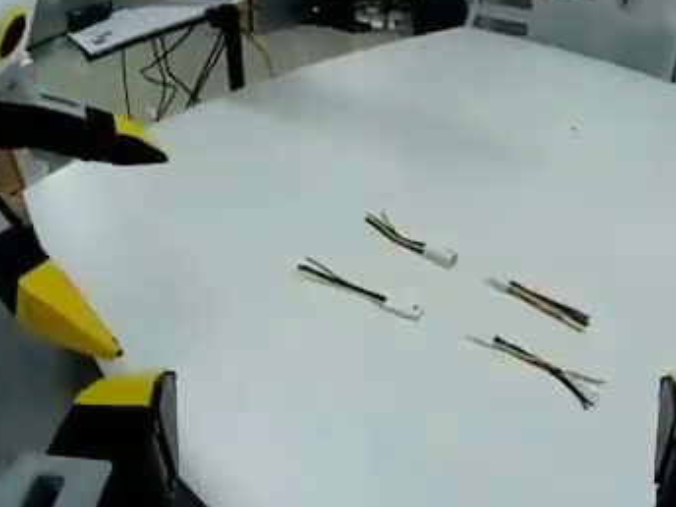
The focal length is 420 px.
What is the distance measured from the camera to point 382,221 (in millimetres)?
362

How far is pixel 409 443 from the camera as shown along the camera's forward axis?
210 mm

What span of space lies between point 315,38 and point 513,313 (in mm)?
4606

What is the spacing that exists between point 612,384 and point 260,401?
22.0 centimetres

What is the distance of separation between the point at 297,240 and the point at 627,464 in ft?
0.97

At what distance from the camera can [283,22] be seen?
460.1 cm

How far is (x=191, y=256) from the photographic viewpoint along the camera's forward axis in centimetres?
33.9

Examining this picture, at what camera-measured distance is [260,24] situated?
4381 mm

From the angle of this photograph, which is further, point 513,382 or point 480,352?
point 480,352

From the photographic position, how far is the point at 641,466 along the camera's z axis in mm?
169

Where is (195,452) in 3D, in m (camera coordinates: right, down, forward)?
(-0.085, 0.115, 0.210)

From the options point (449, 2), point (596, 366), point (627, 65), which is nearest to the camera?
point (596, 366)

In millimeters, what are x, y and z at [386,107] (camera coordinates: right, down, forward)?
(67, -211, 572)

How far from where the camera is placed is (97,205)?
405 millimetres

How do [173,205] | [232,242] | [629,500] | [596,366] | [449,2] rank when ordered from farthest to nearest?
[449,2], [173,205], [232,242], [596,366], [629,500]

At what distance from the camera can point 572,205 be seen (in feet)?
1.20

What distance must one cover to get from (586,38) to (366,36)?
12.306 feet

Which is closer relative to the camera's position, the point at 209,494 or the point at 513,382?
the point at 209,494

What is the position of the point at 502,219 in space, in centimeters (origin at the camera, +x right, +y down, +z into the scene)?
(14.8, -3.0, 35.6)

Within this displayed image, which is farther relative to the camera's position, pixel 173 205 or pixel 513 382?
pixel 173 205

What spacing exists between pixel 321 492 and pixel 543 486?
0.381 feet

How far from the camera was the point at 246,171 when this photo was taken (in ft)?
1.45

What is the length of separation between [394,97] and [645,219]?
41.0cm
